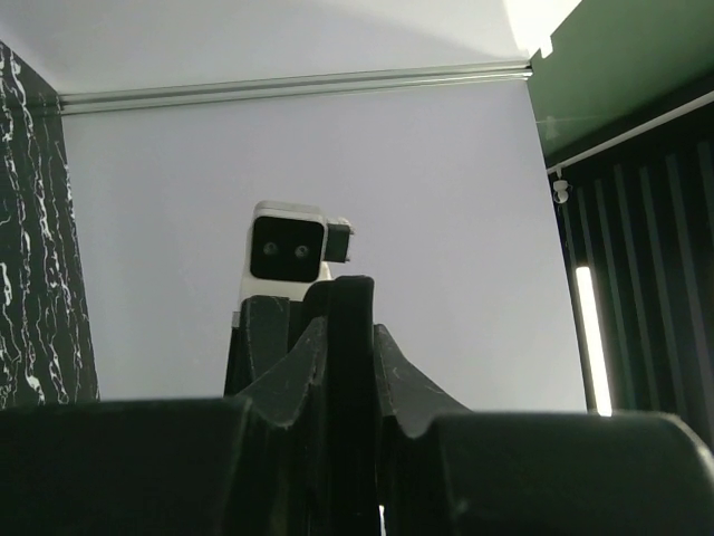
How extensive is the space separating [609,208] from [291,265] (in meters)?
2.47

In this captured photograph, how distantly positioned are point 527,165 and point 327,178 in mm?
436

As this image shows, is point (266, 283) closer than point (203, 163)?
Yes

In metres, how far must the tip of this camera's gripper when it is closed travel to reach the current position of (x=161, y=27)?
0.70

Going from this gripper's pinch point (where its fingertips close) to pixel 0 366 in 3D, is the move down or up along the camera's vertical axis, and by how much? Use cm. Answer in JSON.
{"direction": "down", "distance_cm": 8.9}

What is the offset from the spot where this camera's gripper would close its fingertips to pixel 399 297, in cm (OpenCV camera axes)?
(8.6, 3.2, 73.4)

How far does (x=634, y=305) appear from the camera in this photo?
219.5 cm

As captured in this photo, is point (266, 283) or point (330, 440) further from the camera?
point (266, 283)

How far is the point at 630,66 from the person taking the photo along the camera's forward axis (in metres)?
1.79

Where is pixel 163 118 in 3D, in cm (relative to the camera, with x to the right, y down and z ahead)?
(-37.6, -29.5, 83.3)

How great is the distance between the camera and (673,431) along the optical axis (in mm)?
33

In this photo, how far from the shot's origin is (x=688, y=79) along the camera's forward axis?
6.000ft

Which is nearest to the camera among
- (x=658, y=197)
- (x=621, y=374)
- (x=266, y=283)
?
(x=266, y=283)

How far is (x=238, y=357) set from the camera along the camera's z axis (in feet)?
0.73

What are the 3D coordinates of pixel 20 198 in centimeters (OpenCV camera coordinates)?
(-45.7, -10.0, 58.1)

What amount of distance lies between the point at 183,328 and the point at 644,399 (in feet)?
7.66

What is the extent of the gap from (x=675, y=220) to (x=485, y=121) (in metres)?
1.55

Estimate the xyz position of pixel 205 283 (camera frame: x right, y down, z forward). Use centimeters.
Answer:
(-29.1, 2.1, 82.8)

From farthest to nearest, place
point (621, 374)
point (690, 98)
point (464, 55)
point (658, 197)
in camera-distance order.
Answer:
point (621, 374)
point (658, 197)
point (690, 98)
point (464, 55)

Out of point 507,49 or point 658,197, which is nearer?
point 507,49

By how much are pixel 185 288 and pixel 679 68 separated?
7.068 feet

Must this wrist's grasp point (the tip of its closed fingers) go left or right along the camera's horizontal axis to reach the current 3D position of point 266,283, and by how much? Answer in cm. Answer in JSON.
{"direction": "left", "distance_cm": 5.2}

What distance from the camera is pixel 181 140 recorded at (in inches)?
32.89

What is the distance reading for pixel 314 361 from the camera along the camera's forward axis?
0.335 ft

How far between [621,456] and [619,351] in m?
2.71

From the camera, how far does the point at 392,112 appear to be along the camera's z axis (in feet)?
2.96

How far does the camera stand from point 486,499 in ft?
0.12
